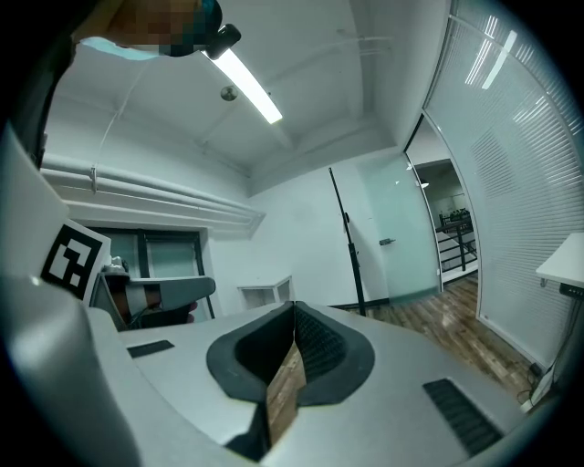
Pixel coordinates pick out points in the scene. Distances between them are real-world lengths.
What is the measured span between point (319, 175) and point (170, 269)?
114.93 inches

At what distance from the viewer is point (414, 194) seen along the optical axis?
5.634 feet

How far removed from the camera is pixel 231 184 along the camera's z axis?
2649 millimetres

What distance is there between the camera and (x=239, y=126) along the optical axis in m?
1.981

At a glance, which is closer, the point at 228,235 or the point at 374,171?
the point at 374,171

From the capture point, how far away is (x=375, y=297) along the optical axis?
1945mm

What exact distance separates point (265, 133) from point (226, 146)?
0.815 metres

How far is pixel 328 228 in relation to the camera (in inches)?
90.52

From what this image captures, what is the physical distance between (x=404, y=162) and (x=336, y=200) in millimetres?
1373

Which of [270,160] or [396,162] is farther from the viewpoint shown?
[270,160]

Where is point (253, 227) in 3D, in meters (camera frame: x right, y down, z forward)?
(-0.873, -0.143, 2.959)

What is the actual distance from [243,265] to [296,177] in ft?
6.676

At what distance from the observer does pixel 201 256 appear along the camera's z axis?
205.8 cm

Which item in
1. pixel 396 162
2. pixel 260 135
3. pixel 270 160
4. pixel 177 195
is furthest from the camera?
pixel 270 160

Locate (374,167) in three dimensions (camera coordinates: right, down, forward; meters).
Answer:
(1.380, -1.130, 2.000)

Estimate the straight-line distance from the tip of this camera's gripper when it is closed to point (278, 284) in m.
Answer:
2.100

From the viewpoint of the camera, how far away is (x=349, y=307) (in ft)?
6.889

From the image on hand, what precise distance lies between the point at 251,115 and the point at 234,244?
7.702 ft

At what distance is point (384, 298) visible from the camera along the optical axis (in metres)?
1.885

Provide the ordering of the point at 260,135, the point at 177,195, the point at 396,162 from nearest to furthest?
the point at 177,195, the point at 396,162, the point at 260,135

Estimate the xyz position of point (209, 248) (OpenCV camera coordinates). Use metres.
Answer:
(-1.326, 0.230, 1.990)

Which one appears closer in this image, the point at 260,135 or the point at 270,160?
the point at 260,135

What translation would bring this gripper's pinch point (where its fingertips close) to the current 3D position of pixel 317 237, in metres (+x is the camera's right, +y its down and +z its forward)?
(0.428, 0.009, 2.267)

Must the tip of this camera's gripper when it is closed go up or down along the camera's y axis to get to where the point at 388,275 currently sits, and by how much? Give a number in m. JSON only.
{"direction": "down", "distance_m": 0.593}

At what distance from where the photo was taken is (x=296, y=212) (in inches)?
100.48

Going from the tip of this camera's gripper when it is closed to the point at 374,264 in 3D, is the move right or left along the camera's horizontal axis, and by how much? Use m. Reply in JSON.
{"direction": "right", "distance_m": 1.302}

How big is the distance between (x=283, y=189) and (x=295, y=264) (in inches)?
59.26
